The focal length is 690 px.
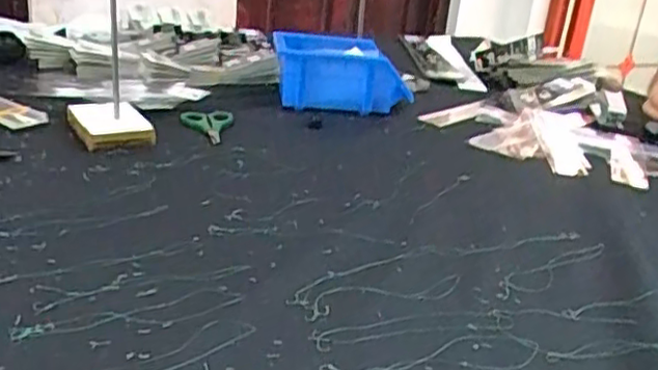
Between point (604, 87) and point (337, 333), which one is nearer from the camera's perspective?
point (337, 333)

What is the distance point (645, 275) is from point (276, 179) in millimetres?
341

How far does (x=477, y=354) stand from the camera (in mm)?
454

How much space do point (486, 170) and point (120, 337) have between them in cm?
47.0

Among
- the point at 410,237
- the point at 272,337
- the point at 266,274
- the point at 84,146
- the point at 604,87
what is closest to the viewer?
the point at 272,337

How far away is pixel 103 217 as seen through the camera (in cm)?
56.4

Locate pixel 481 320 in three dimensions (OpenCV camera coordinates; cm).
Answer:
(10.8, 9.6, 48.9)

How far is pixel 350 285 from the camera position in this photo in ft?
1.70

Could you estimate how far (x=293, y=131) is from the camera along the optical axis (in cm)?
83.0

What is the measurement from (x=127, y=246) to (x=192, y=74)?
1.415 ft

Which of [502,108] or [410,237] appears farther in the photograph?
[502,108]

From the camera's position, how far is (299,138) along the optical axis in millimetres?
810

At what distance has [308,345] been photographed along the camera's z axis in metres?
0.44

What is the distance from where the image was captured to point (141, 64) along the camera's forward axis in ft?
3.07

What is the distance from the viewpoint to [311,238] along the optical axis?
0.58 meters

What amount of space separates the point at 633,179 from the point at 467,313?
1.312ft

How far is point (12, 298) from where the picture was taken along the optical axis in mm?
456

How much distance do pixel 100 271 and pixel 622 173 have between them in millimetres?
593

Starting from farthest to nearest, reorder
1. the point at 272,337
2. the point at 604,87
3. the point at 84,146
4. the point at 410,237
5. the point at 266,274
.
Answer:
the point at 604,87 > the point at 84,146 > the point at 410,237 > the point at 266,274 > the point at 272,337

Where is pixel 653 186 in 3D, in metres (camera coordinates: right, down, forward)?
(0.367, 0.002, 0.783)

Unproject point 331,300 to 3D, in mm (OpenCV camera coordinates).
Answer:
(2, 83, 494)

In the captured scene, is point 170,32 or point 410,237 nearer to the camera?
point 410,237

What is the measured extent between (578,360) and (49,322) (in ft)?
1.13
